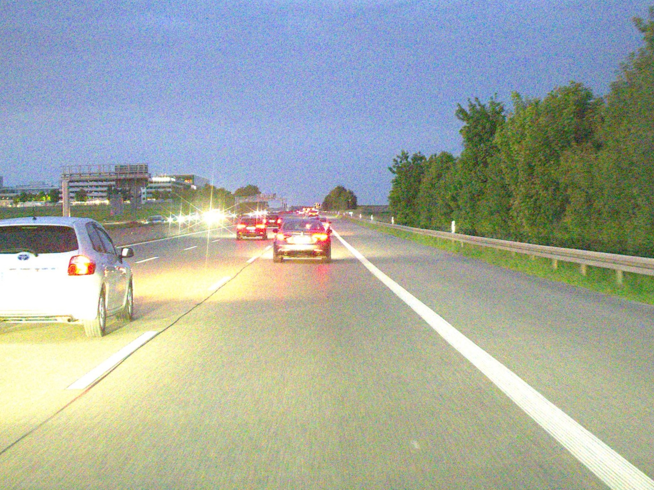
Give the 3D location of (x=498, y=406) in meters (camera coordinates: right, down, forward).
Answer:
(1.39, 1.30, 11.85)

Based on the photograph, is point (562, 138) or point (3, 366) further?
point (562, 138)

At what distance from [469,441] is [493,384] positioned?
3255mm

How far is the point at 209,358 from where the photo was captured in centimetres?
1565

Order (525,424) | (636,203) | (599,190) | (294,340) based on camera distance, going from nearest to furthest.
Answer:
1. (525,424)
2. (294,340)
3. (636,203)
4. (599,190)

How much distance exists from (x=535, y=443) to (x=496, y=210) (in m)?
60.6

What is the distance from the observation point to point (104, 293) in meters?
17.2

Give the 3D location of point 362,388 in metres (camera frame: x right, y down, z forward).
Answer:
(0.31, 1.27, 13.06)

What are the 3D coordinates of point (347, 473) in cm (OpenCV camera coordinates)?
(13, 137, 885)

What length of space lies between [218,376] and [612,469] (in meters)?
5.98

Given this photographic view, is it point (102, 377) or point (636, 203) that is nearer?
point (102, 377)

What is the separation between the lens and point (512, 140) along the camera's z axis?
6357 cm

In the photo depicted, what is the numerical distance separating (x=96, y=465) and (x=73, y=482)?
1.68 ft

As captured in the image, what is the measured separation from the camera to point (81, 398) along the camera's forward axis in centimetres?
1237

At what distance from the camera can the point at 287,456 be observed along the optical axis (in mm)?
9437

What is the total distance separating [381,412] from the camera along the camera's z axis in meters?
11.6

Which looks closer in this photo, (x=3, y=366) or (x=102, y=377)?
(x=102, y=377)

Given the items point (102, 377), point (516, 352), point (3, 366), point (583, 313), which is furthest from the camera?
point (583, 313)

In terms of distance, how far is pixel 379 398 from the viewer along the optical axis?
12.4 m

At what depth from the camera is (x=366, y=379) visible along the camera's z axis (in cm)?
1380

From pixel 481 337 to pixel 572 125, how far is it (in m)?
37.5

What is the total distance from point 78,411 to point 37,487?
3.10 metres

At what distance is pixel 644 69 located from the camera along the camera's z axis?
140ft
